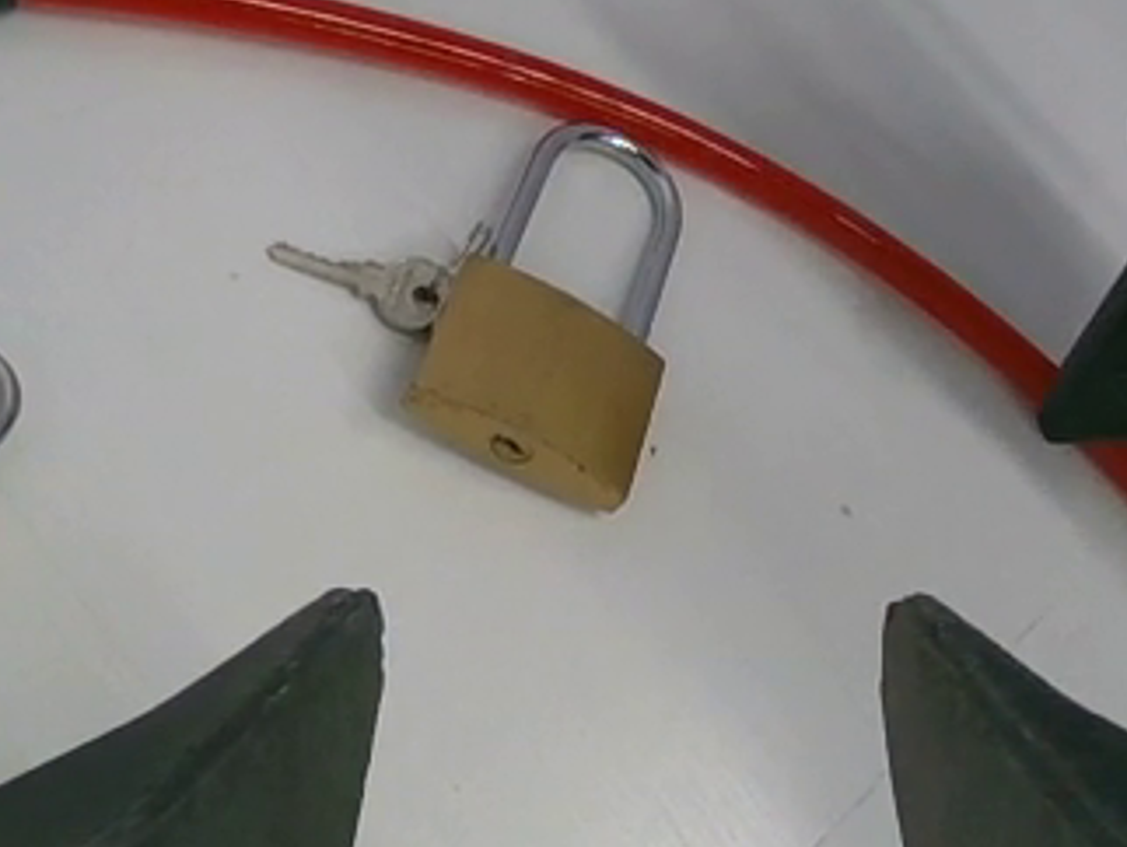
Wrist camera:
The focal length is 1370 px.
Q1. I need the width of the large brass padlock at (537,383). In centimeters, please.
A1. About 5 cm.

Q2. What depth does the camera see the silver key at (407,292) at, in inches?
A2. About 13 in.

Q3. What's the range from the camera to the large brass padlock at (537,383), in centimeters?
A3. About 32 cm.

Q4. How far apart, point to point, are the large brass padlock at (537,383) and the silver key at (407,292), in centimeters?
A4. About 4 cm.

